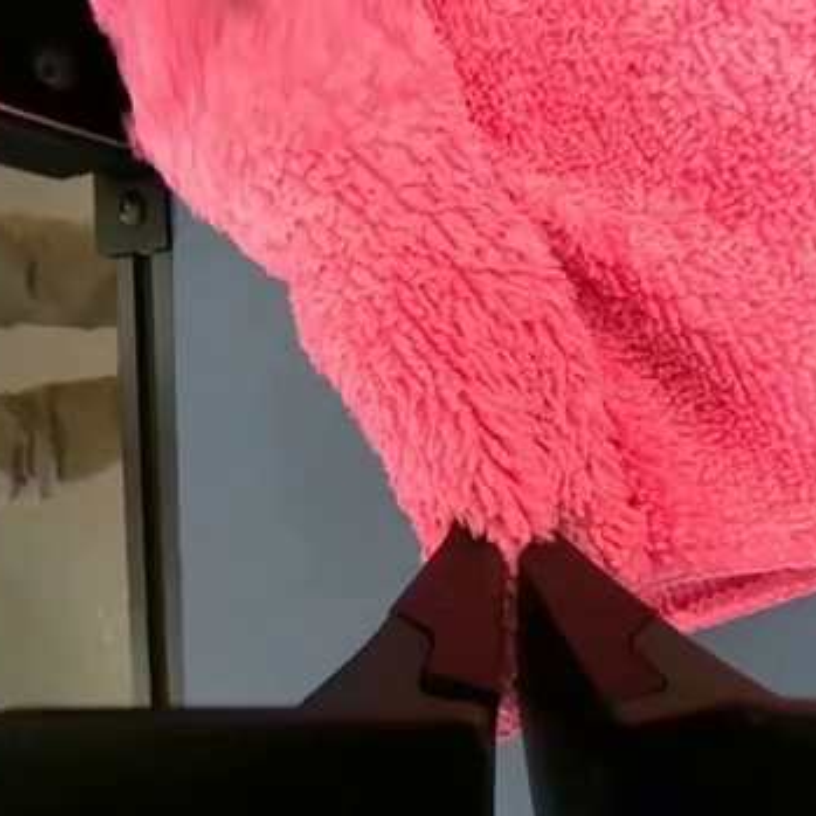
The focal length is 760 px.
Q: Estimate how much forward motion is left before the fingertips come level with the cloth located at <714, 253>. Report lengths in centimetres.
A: Approximately 2.5 cm.
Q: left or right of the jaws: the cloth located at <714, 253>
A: Right, judging by the image.
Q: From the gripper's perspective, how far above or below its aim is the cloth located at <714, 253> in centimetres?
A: Go 3.9 cm up.
